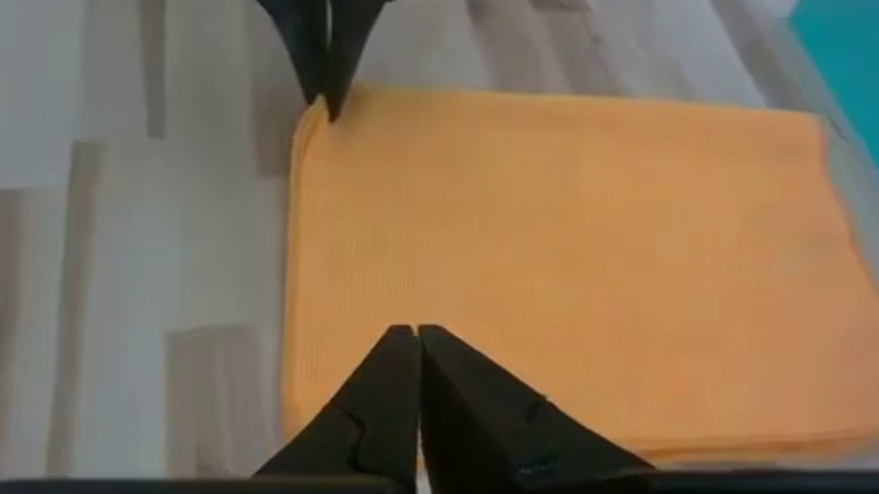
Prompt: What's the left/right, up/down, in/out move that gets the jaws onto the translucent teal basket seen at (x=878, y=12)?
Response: right by 29.3 centimetres, then up by 5.5 centimetres, then forward by 28.2 centimetres

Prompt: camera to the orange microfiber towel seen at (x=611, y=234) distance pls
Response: 31.3 centimetres

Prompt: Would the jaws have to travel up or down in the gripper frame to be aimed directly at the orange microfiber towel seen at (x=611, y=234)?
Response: down

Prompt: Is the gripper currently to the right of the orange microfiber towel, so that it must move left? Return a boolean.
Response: false

